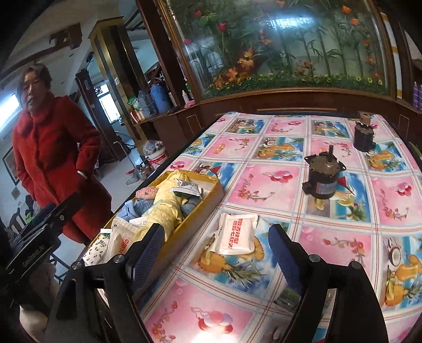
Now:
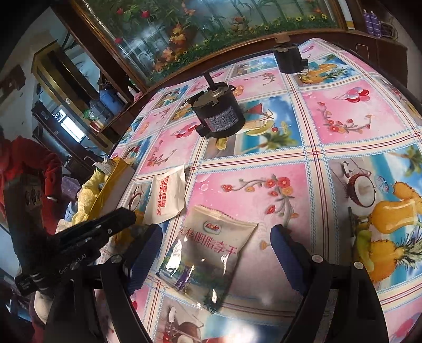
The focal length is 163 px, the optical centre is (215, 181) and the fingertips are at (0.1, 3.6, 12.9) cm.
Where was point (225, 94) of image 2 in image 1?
[339, 170]
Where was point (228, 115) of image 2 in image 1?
[333, 186]
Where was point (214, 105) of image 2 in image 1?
[331, 176]
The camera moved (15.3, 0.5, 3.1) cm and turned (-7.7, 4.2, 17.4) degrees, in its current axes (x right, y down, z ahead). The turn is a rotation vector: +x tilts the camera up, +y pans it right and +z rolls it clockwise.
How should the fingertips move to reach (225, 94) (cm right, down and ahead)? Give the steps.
In image 1: (339, 170)
Lens distortion: too large to triangulate
Estimated depth ~ 17.9 cm
Right of the camera ~ 1.2 cm
Down from the camera ~ -10.7 cm
From the fingertips = (right, down, depth) - fingertips = (1.2, -10.7, 17.9) - (0.1, 3.6, 12.9) = (1.1, -14.3, 5.0) cm
Is that point where the fingertips would close? no
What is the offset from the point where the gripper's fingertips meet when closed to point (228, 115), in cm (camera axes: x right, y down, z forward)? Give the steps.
In image 1: (333, 186)
Lens distortion: too large to triangulate
Estimated depth ~ 19.5 cm
Right of the camera ~ 1.6 cm
Down from the camera ~ -8.4 cm
From the fingertips = (right, down, depth) - fingertips = (1.6, -8.4, 19.5) - (0.1, 3.6, 12.9) = (1.5, -12.0, 6.6) cm
Is that point where the fingertips would close? no
